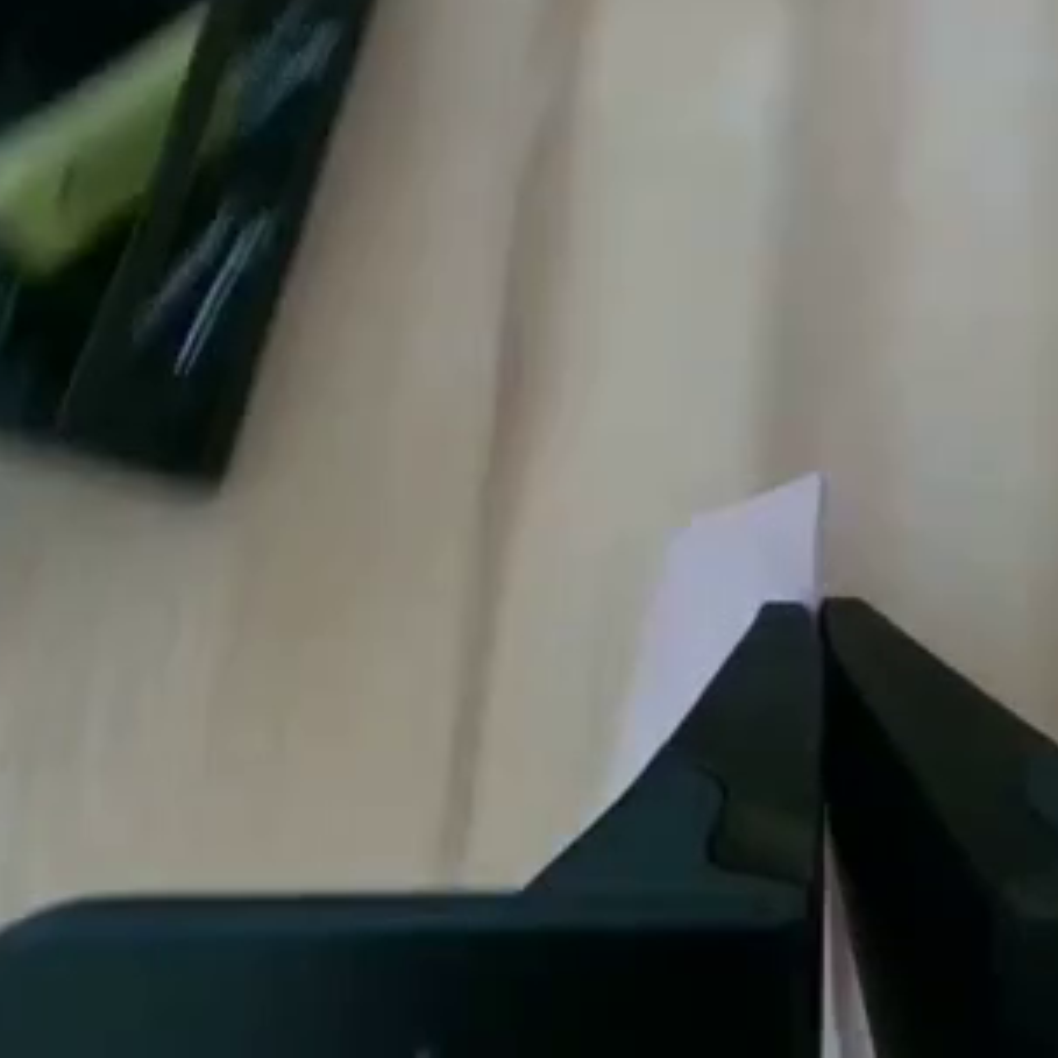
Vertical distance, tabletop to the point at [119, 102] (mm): 32
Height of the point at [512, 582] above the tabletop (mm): 0
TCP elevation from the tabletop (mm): 60
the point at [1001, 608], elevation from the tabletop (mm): 0
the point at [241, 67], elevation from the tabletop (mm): 22
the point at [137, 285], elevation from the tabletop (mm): 27
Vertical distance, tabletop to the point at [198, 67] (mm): 27
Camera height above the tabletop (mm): 169
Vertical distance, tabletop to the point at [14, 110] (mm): 32
